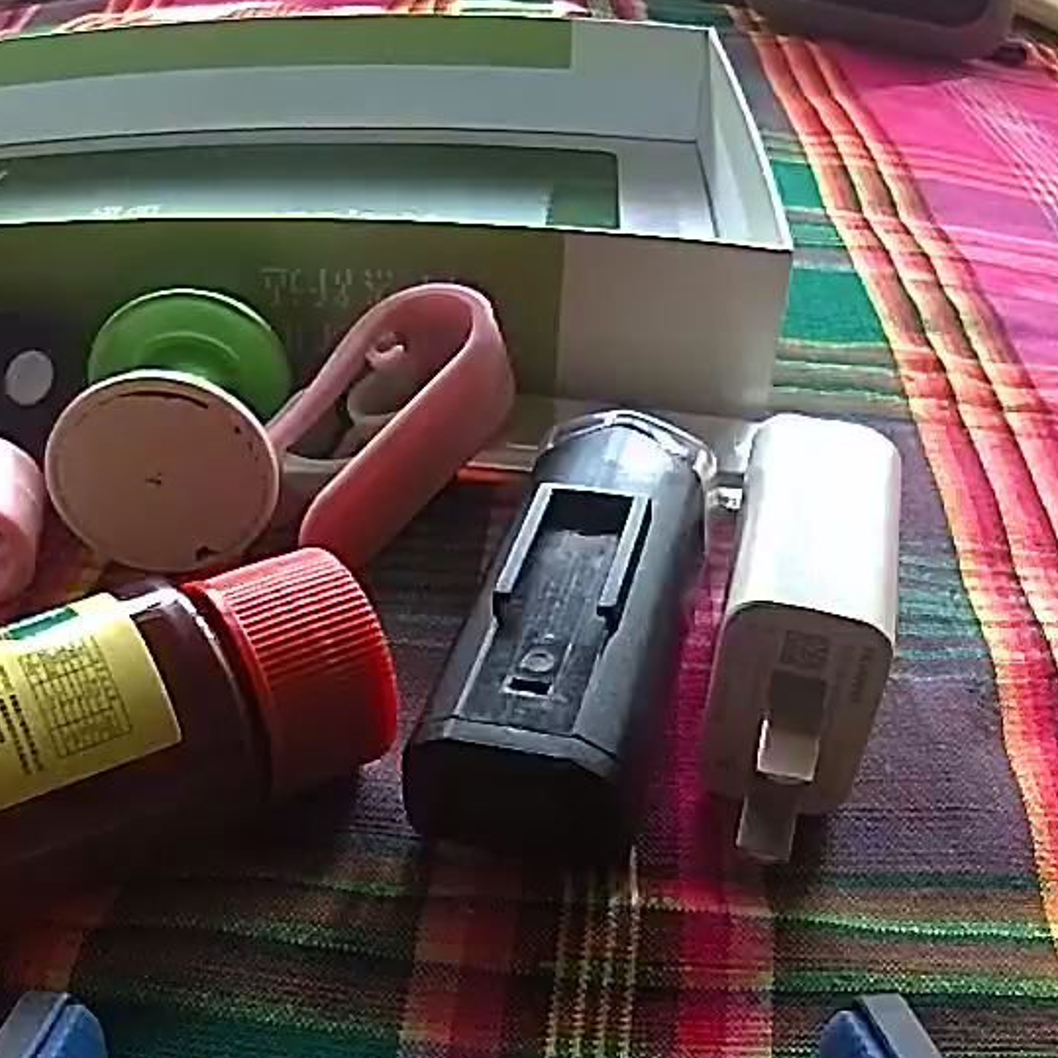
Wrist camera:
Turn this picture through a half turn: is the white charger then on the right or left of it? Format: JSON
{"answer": "left"}
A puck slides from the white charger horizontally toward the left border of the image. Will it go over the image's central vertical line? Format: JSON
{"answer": "yes"}
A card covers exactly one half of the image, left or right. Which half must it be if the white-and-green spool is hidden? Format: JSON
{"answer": "left"}
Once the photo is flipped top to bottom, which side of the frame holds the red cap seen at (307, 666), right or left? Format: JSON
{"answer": "left"}
